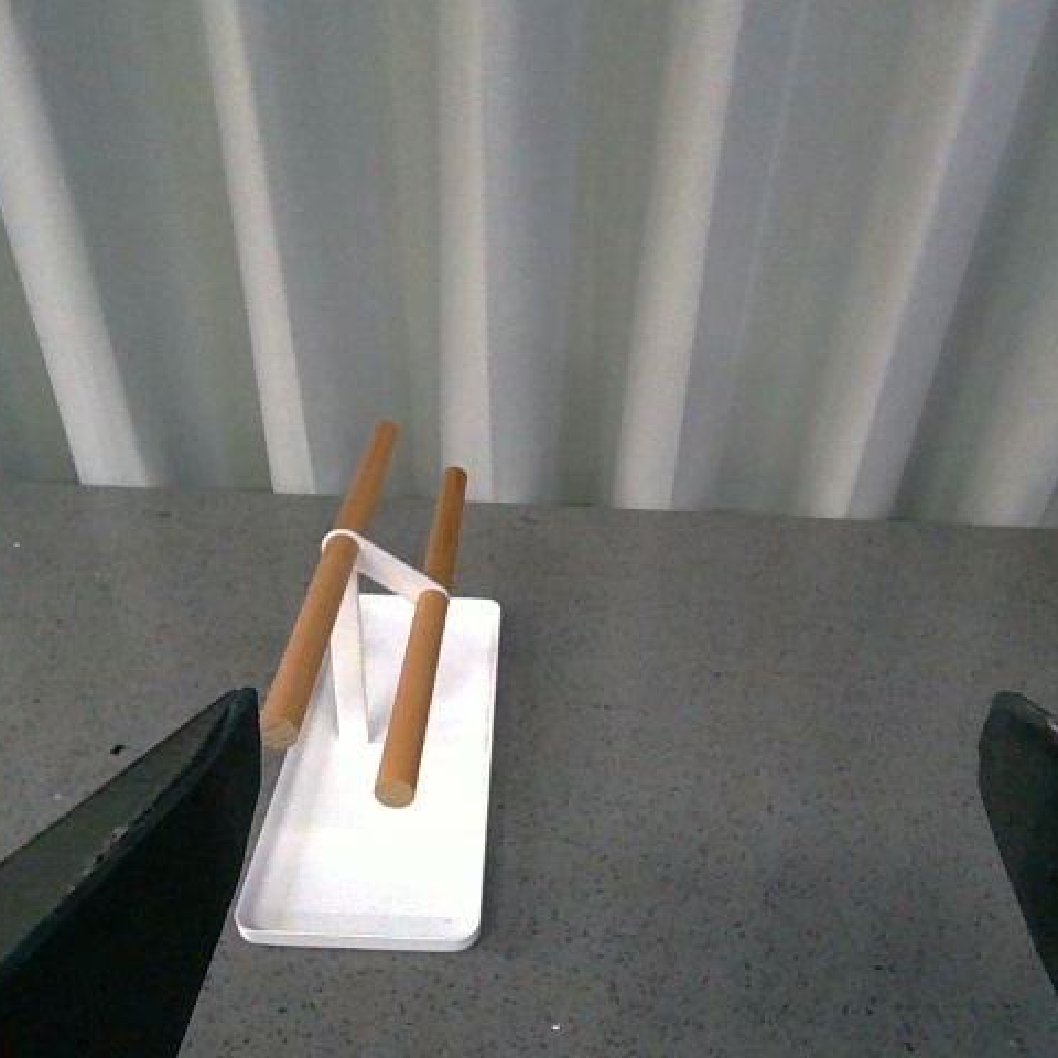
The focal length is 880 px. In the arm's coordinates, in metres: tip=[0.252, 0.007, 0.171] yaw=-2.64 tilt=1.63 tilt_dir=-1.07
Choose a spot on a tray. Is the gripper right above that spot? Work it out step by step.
Tray: at (369, 851)
Going straight down, the gripper lands: below the picture
Error right in the picture ≈ -0.081 m
Error up in the picture ≈ 0.231 m
Picture right, in the arm's axes = (cos(yaw), sin(yaw)) = (cos(-2.64), sin(-2.64)) = (-0.877, -0.481)
Picture up, in the arm's axes = (-sin(yaw), cos(yaw)) = (0.481, -0.877)
Move = error right × picture right + error up × picture up = -0.081 × (-0.877, -0.481) + 0.231 × (0.481, -0.877) = (0.182, -0.164) m
Goal = tip + move = (0.252, 0.007) + (0.182, -0.164) = (0.434, -0.157) m
Length of the move = √(0.182² + (-0.164)²) = 0.245 m
Lined up (within 0.02 m)? 0.245 ≥ 0.02, so no
